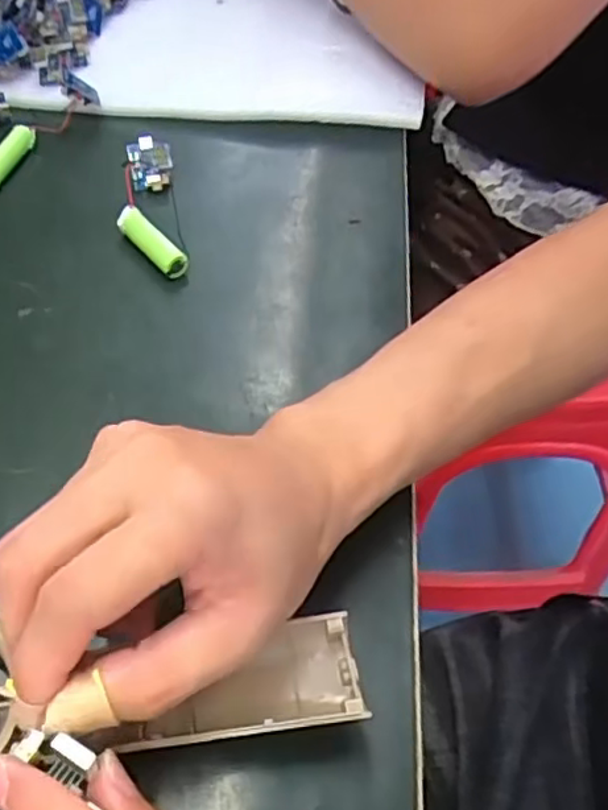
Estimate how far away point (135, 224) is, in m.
0.397
